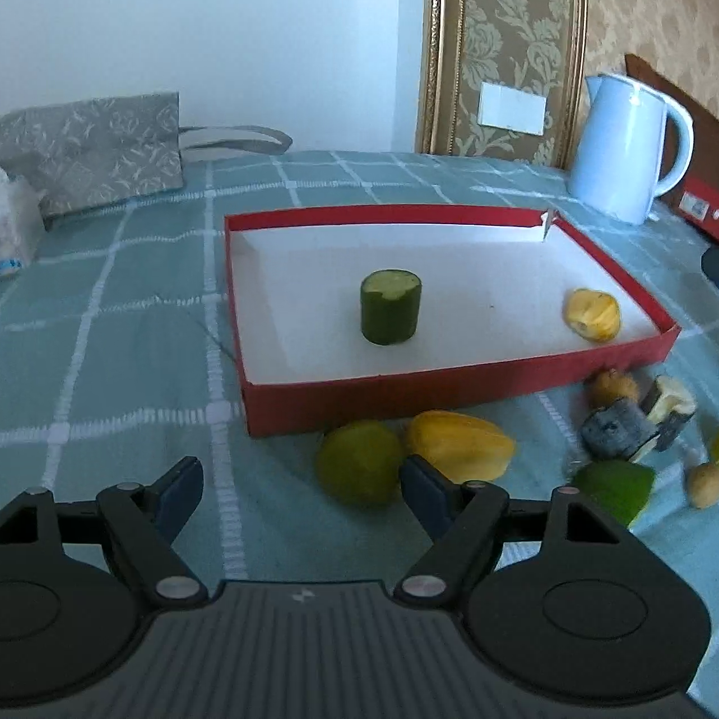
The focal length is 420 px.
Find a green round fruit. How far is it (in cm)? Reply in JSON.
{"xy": [360, 463], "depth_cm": 15.6}
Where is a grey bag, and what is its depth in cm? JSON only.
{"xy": [82, 153], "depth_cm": 37.7}
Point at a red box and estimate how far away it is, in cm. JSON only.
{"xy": [452, 387], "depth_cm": 19.1}
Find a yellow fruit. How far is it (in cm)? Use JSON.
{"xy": [460, 445], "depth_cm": 16.1}
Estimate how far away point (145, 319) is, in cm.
26.1
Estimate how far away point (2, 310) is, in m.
0.27
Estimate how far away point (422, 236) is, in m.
0.34
